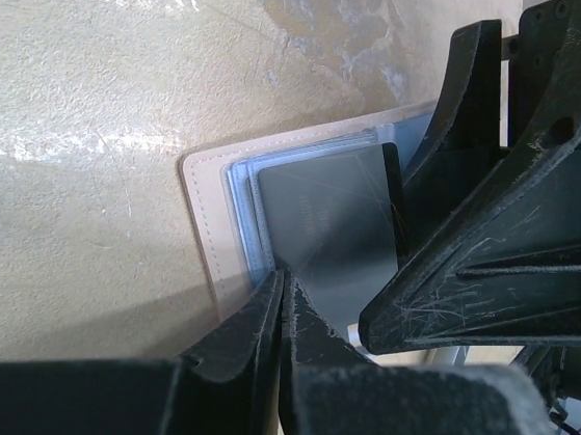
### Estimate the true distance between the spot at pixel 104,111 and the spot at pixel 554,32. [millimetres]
Straight line: 144 mm.

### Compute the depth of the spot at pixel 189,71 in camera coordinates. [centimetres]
Roughly 13.4 cm from the viewpoint.

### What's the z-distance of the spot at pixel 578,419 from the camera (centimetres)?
Estimated at 41.4 cm.

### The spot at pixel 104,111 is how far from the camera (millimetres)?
About 117 mm from the camera.

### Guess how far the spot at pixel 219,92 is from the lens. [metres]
It's about 0.142 m away.

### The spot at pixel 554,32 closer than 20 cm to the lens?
yes

